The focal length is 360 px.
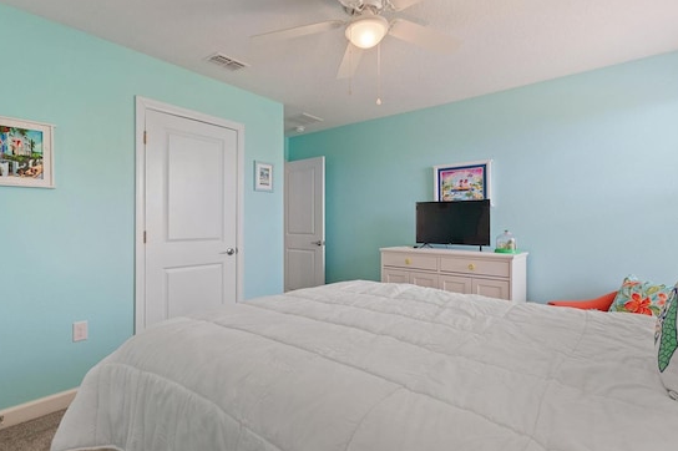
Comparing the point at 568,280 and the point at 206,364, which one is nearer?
the point at 206,364

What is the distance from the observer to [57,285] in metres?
2.22

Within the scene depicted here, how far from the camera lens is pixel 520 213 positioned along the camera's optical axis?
11.2 feet

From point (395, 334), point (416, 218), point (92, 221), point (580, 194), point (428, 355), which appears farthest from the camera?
point (416, 218)

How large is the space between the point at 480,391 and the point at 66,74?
113 inches

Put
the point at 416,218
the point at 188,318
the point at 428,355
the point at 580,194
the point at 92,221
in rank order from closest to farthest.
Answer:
the point at 428,355 → the point at 188,318 → the point at 92,221 → the point at 580,194 → the point at 416,218

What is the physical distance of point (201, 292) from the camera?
3.07m

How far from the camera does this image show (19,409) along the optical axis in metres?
2.05

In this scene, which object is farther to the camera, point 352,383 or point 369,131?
point 369,131

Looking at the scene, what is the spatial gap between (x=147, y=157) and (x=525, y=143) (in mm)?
3246

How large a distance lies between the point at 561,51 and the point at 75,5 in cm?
323

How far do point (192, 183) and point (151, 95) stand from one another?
0.74 metres

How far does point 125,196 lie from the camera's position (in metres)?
2.56

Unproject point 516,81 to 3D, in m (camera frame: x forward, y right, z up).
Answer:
(3.25, 1.56, 1.27)

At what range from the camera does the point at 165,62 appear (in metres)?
2.77

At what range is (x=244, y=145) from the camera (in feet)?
11.3

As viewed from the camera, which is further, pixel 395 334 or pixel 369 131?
pixel 369 131

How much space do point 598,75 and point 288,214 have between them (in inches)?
142

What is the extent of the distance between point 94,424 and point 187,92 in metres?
2.49

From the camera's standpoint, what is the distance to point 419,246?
12.6ft

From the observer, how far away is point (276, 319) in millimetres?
1421

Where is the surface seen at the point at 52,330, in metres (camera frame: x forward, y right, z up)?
(2.20, -1.79, -0.66)

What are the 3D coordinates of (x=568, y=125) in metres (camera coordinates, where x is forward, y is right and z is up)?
(3.17, 1.96, 0.86)
